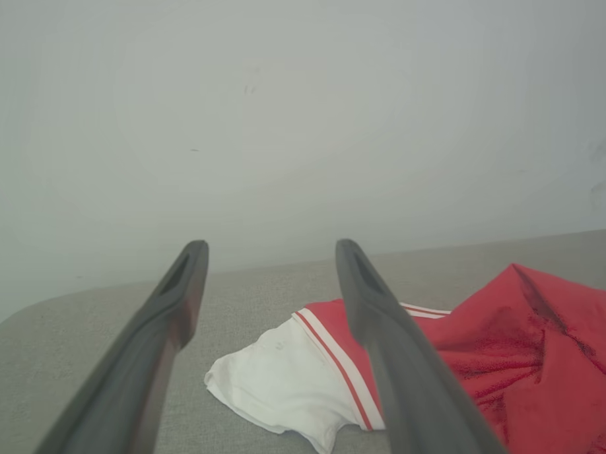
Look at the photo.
Question: How about the white sleeve at (x=276, y=383), does it exceed 0.05 meters across?
Answer: Yes

Question: Compute the depth of the garment at (x=552, y=350) in camera coordinates. Answer in a sentence.
Answer: The z-distance from the camera to the garment at (x=552, y=350) is 0.223 meters.

Question: What's the camera's distance to the white sleeve at (x=276, y=383)? Answer in a sentence.
Answer: The distance between the lens and the white sleeve at (x=276, y=383) is 0.278 meters.

